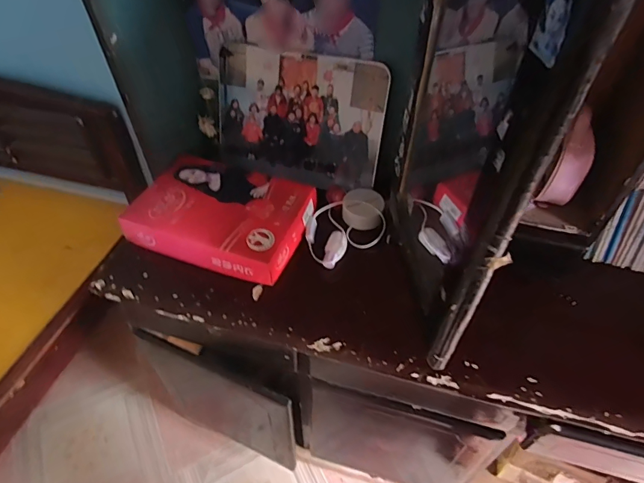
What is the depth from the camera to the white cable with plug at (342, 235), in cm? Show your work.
Edge pixels: (309, 252), (382, 211)
Actual size across the view ≈ 18.1 cm
Size in pixels = √((382 - 309)² + (252 - 211)²) = 84 px
Focal length ≈ 420 px
Distance = focal length × actual size / size in pixels = 420 × 18.1 / 84 = 90.5 cm
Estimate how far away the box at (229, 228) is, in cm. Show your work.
Edge pixels: (134, 199), (299, 244)
Actual size across the view ≈ 36.8 cm
Size in pixels = √((299 - 134)² + (244 - 199)²) = 171 px
Distance = focal length × actual size / size in pixels = 420 × 36.8 / 171 = 90.4 cm
